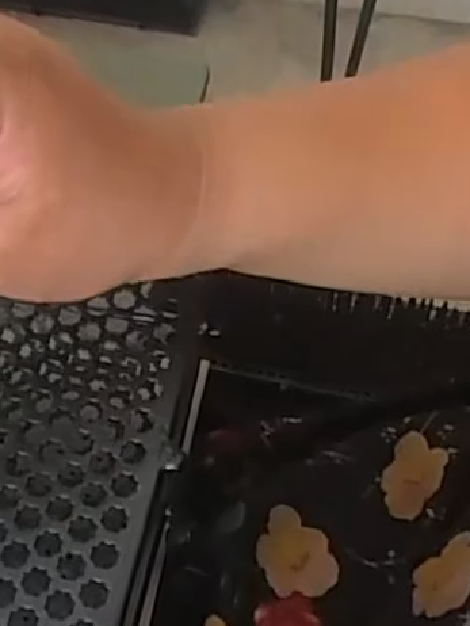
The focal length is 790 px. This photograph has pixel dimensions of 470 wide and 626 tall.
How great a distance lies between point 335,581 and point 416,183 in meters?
0.171

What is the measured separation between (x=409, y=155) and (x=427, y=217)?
2.4 cm

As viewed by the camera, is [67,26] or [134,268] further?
[67,26]

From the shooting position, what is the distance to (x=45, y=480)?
9.88 inches

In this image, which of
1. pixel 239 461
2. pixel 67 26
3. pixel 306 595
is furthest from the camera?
pixel 67 26

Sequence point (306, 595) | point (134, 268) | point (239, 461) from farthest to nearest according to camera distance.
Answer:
1. point (239, 461)
2. point (306, 595)
3. point (134, 268)

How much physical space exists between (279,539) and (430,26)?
1.317m

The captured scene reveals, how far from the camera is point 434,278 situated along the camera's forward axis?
319 millimetres

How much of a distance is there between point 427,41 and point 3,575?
1.424 m

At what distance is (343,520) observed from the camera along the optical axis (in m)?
0.358

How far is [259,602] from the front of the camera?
1.102ft

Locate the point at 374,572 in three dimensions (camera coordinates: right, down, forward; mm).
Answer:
(60, 112, 342)

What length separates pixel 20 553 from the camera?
0.771 ft

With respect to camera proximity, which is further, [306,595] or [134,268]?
[306,595]

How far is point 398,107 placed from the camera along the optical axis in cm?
29.0

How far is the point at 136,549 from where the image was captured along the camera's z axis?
240 millimetres

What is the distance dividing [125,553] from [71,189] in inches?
4.36

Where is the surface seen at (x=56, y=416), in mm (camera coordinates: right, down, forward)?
(-61, 35, 263)

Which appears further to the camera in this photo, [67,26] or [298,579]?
[67,26]

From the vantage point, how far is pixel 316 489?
369 millimetres

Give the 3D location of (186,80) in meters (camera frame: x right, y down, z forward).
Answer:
(-0.089, -0.412, 1.414)

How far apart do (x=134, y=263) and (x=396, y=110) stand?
116 mm

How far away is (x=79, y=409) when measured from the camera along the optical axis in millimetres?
266
